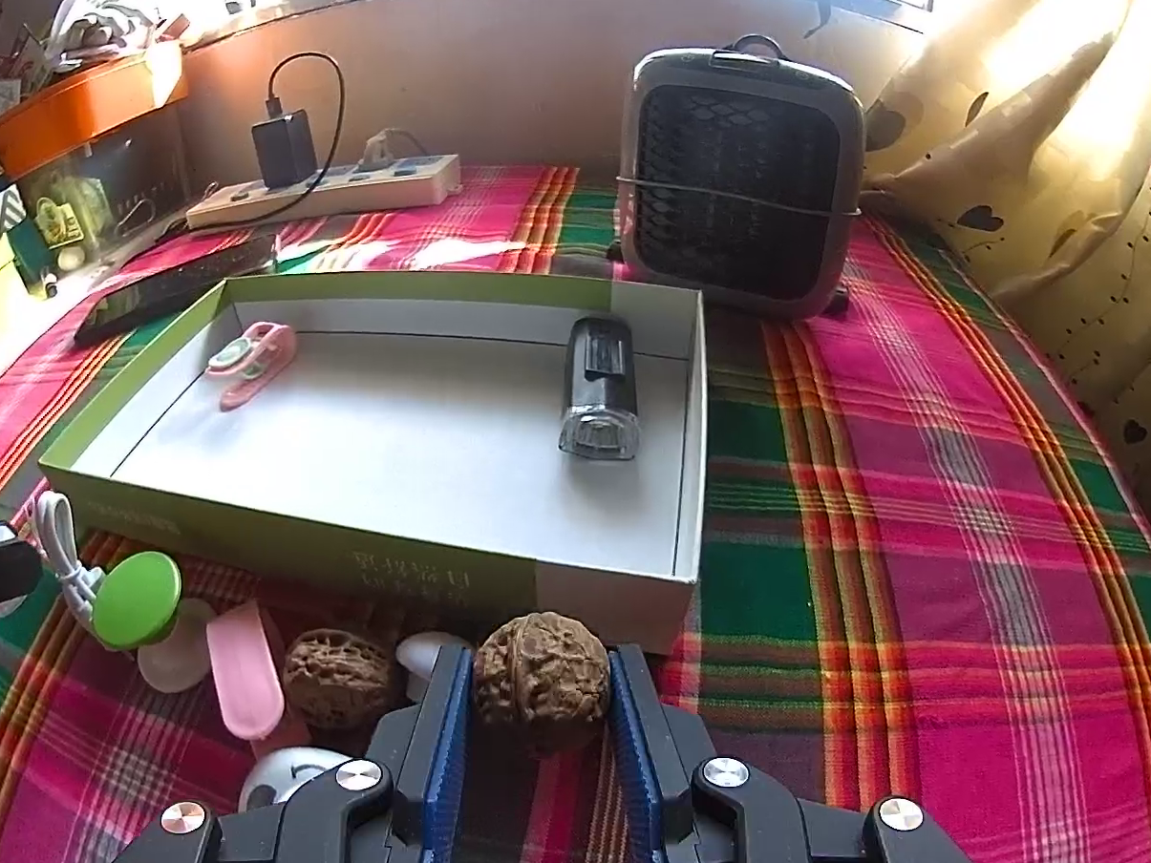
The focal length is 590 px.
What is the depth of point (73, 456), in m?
0.187
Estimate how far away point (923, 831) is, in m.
0.059
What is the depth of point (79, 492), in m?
0.173
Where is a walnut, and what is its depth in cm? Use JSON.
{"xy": [540, 673], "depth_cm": 10.6}
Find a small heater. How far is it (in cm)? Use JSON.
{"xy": [741, 152], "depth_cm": 21.6}
